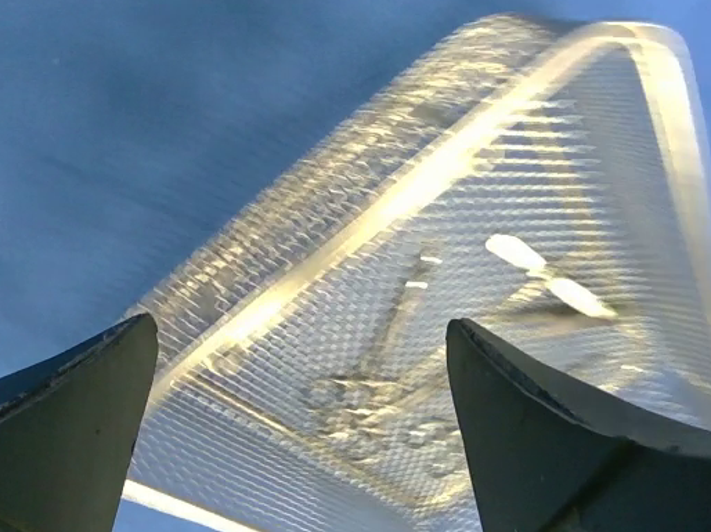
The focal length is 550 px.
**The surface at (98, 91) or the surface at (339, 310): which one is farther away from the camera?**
The surface at (339, 310).

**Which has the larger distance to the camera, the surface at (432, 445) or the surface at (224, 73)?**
The surface at (432, 445).

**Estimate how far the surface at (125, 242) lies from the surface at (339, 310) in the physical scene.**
Around 112 mm.

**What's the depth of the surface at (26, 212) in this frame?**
Around 200 mm.

